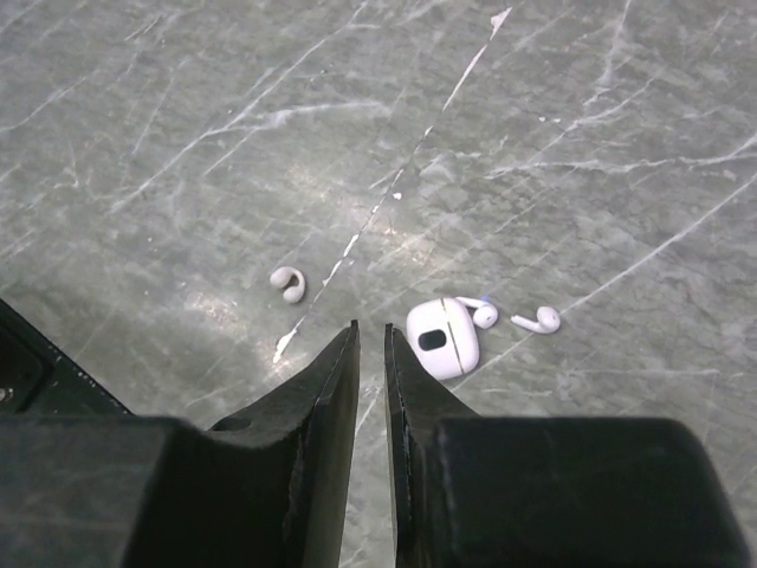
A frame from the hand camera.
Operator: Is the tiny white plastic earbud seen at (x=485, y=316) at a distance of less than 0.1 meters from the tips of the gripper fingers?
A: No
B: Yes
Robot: A
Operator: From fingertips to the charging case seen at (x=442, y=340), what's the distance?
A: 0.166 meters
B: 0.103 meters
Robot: A
